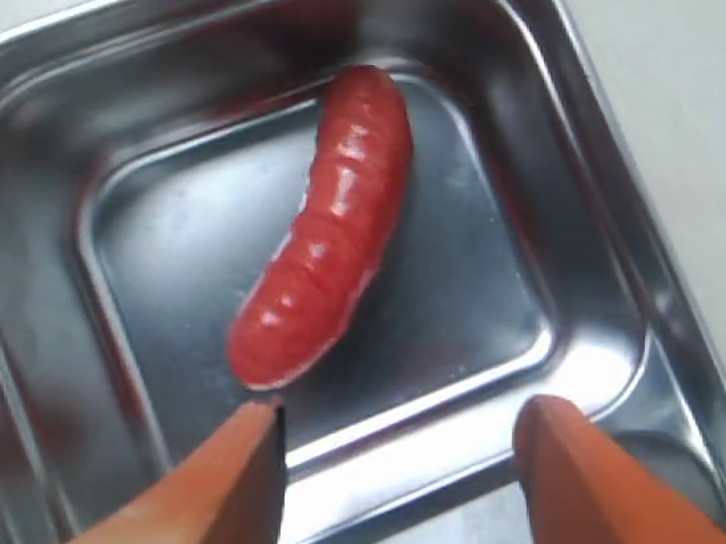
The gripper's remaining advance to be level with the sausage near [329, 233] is 2.3 in.
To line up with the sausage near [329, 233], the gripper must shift left.
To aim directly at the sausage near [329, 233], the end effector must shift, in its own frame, up.
